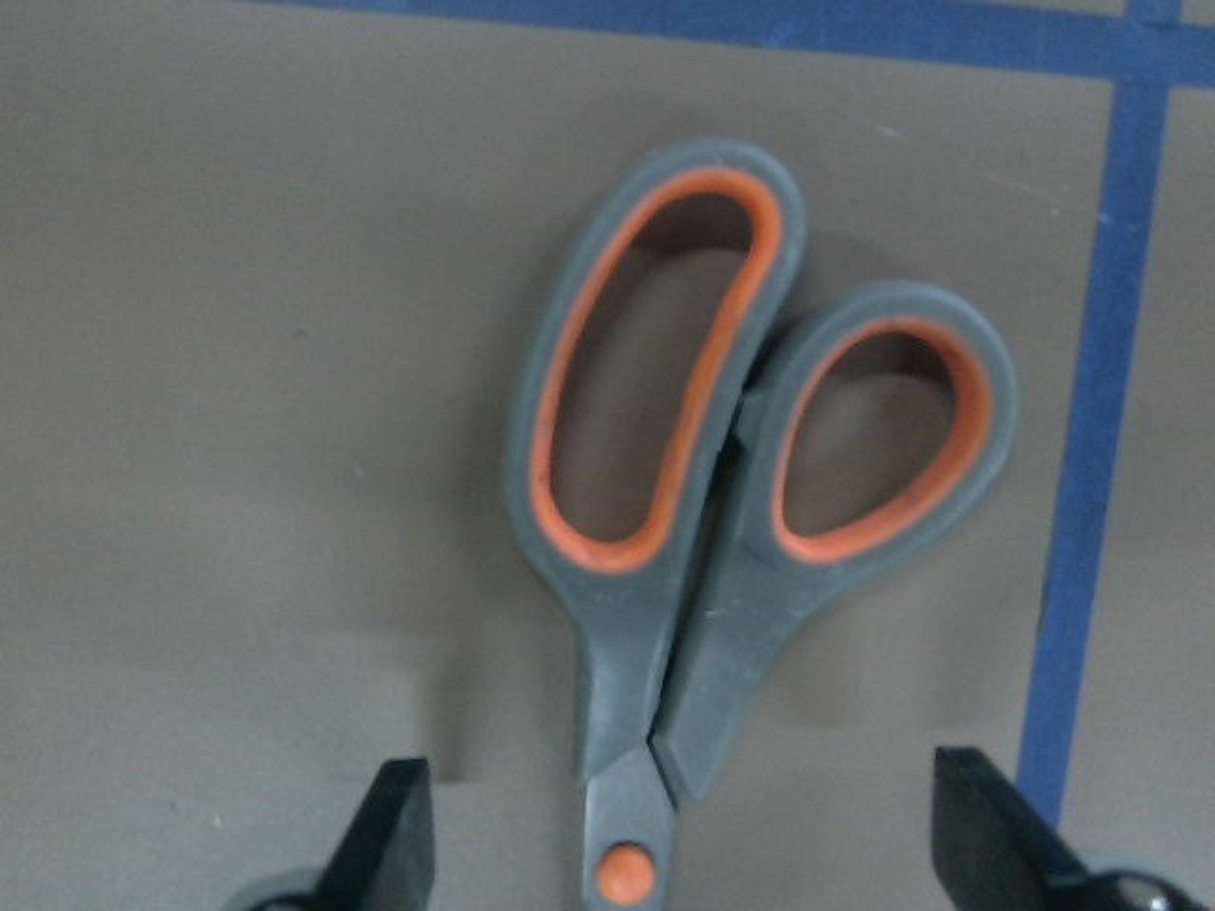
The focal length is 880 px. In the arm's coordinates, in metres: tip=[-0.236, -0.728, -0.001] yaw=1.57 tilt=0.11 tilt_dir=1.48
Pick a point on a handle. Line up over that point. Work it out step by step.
Handle: pixel (617, 587)
Spot straight below the gripper: (676, 776)
Error right in the image ≈ -0.012 m
Error up in the image ≈ 0.040 m
Image right, in the arm's axes = (cos(yaw), sin(yaw)) = (cos(1.57), sin(1.57)) = (0.001, 1.000)
Image up, in the arm's axes = (-sin(yaw), cos(yaw)) = (-1.000, 0.001)
Move = error right × image right + error up × image up = -0.012 × (0.001, 1.000) + 0.040 × (-1.000, 0.001) = (-0.040, -0.012) m
New position = tip + move = (-0.236, -0.728) + (-0.040, -0.012) = (-0.276, -0.740) m
Distance to move = √((-0.040)² + (-0.012)²) = 0.042 m
Lined up already (within 0.02 m)? 0.042 ≥ 0.02, so no
